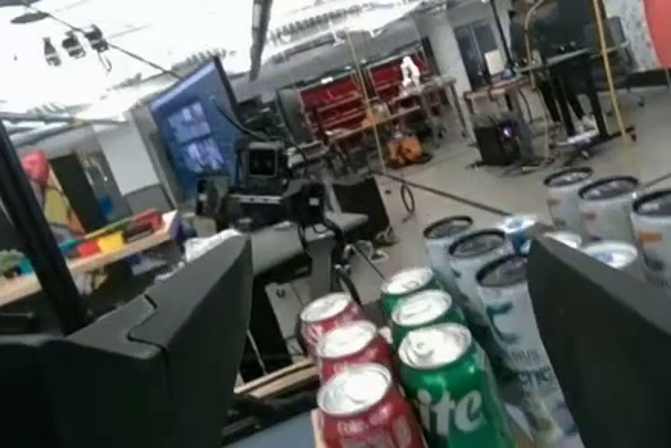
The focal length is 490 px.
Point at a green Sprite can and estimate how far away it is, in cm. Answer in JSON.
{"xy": [427, 309], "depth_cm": 42.4}
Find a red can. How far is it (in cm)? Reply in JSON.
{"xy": [332, 311], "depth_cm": 49.3}
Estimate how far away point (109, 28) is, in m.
4.83
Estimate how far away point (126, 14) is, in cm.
481.7
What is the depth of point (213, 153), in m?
1.49
